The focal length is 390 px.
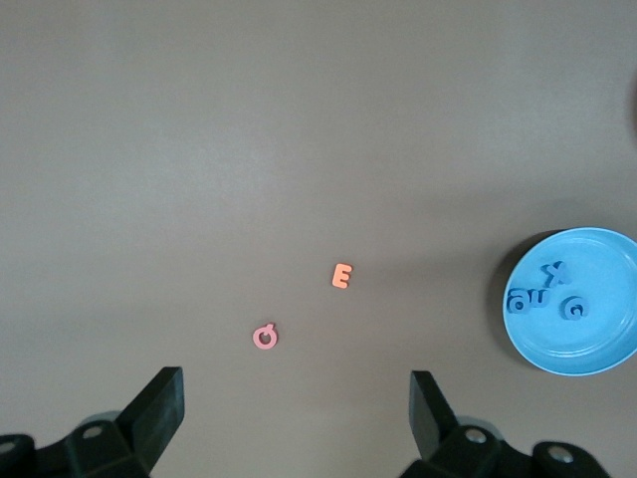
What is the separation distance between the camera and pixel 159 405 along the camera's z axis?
0.421ft

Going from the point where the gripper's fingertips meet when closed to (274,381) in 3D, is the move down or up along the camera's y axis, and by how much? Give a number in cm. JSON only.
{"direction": "down", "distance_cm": 13.8}

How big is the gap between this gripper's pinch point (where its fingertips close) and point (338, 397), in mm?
423

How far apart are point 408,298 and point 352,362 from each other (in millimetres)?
122

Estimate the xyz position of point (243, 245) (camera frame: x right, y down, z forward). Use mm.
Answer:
(-107, 3, 526)

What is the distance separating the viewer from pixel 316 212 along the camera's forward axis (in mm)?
515

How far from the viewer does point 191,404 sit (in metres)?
0.566

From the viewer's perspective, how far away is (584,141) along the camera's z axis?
0.487 metres

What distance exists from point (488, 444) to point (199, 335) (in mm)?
504

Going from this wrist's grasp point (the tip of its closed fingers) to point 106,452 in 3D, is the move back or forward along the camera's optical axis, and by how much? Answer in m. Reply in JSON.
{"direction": "back", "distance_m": 0.069}

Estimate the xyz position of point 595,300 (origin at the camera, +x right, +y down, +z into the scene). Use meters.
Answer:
(0.366, 0.076, 0.510)

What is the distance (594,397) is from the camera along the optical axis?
0.538 metres

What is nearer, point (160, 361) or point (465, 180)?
point (465, 180)

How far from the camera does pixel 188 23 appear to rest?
1.592ft

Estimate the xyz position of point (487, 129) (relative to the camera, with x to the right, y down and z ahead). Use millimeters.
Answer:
(212, -145, 490)

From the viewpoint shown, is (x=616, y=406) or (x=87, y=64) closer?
(x=87, y=64)

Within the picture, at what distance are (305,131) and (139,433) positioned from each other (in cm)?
43.5

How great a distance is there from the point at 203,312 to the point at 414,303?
29.4 cm

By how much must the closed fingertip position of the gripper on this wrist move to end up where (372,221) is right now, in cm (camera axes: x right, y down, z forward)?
(7.8, -9.1, 35.0)

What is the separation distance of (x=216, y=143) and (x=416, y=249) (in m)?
0.300

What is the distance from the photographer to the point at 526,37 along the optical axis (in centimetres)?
47.2

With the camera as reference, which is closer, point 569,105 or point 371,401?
point 569,105

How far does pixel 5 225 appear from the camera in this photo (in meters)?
0.535

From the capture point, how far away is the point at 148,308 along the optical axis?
1.790 feet

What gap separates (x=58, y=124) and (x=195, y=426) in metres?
0.466
